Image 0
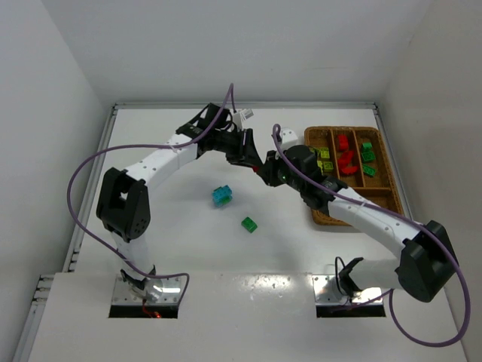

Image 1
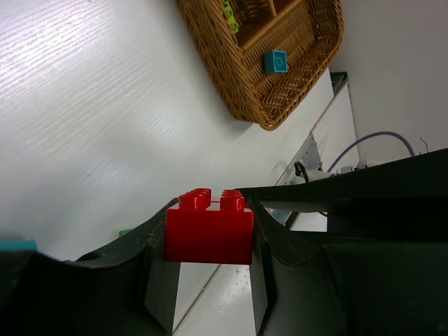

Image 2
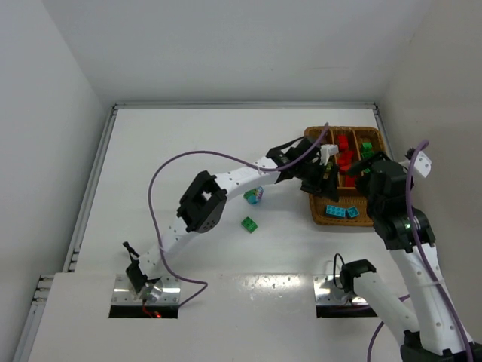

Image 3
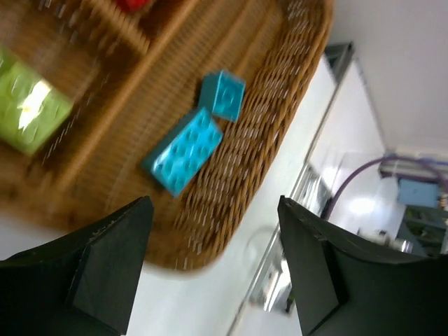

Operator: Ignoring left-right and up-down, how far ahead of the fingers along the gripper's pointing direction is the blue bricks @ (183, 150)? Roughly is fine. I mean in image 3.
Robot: Something like 6 centimetres.
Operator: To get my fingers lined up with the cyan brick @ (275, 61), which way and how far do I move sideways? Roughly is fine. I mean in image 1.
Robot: About 8 centimetres right, I think.
